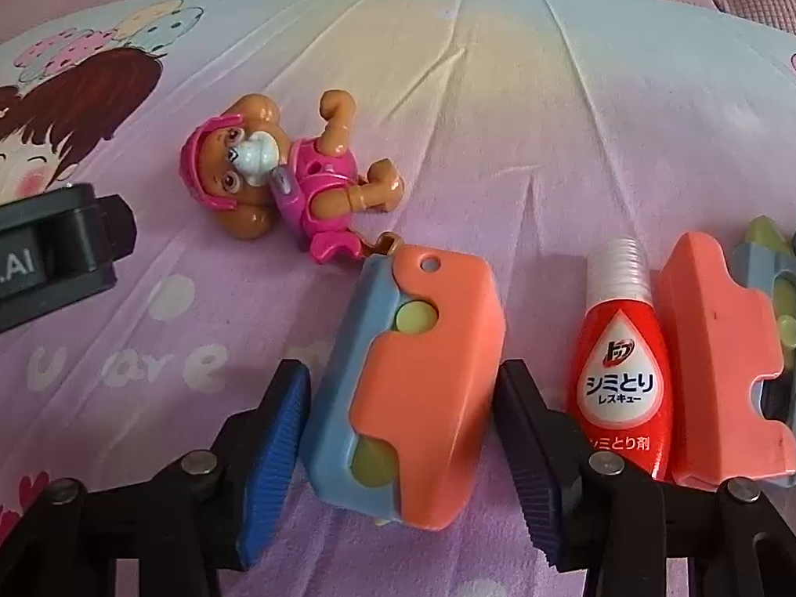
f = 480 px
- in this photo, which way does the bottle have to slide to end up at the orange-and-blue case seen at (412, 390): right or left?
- left
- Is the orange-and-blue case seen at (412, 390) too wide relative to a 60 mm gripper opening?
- no
